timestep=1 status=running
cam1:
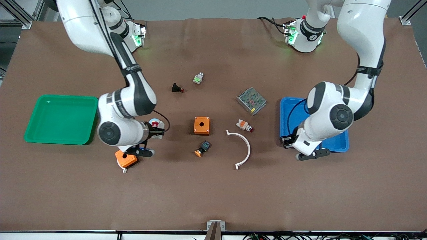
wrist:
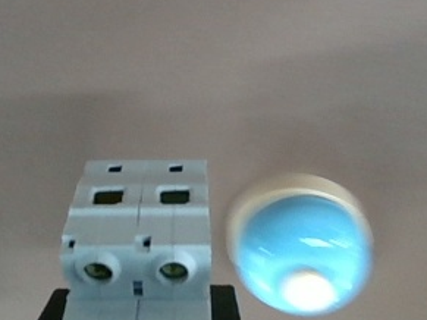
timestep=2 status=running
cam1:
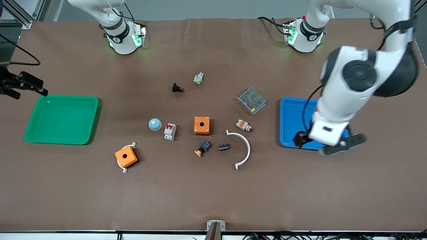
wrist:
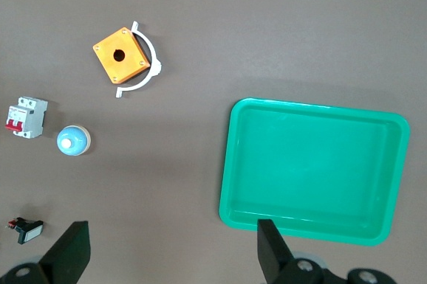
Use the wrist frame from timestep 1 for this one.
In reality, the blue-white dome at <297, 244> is 6.5 cm wide.
